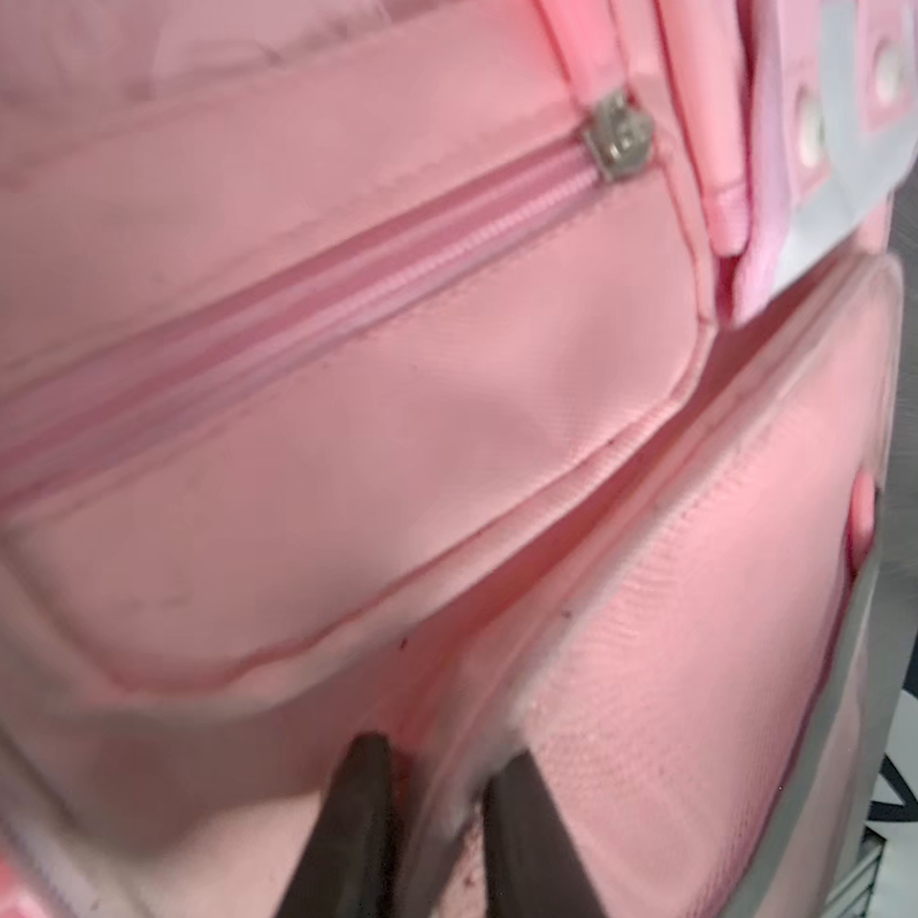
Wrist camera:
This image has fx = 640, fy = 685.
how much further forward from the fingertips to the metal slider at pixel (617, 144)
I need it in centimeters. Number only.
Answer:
4.3
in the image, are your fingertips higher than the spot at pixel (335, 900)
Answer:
yes
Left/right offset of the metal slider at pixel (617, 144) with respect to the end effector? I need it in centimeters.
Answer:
right 3.0
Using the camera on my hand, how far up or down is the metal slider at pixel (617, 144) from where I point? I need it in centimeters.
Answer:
up 7.7
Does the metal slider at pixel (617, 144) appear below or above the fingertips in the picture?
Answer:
above
